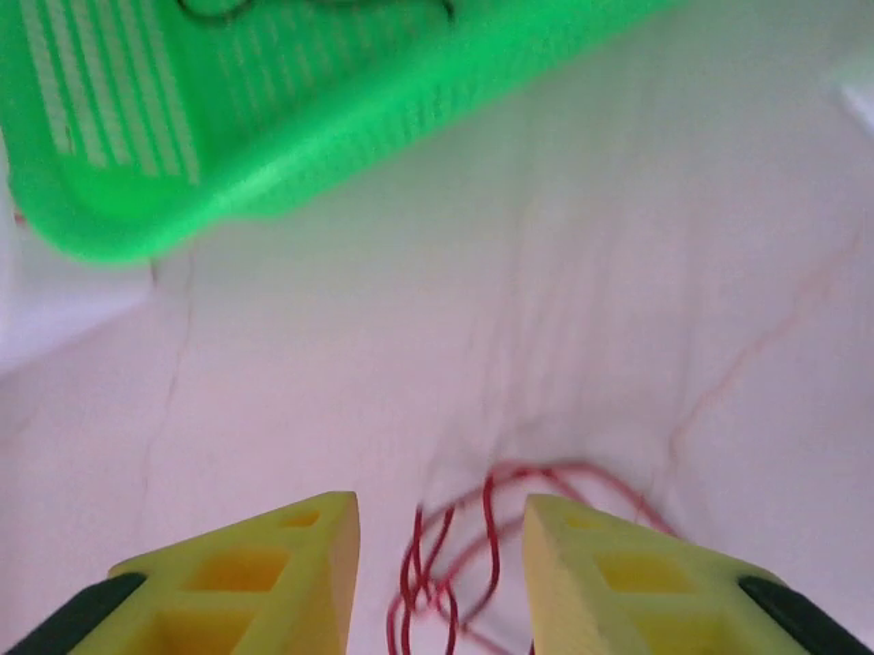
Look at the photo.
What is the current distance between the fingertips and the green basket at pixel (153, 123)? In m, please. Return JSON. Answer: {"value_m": 0.271}
